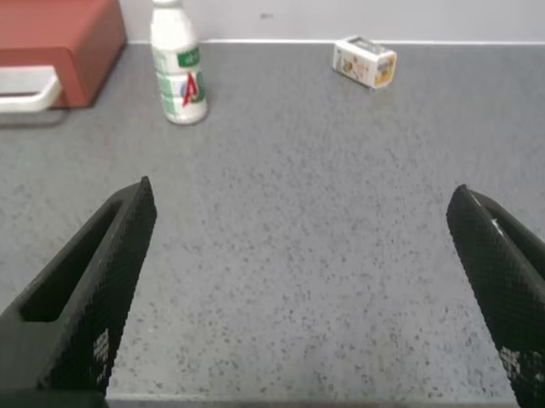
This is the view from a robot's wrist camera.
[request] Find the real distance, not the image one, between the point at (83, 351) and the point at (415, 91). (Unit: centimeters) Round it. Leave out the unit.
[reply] 55
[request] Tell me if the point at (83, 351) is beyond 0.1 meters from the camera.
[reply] No.
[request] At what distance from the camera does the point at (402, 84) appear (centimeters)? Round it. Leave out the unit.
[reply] 56
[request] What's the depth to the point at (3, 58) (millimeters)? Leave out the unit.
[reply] 505
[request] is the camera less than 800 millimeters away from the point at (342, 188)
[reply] Yes.
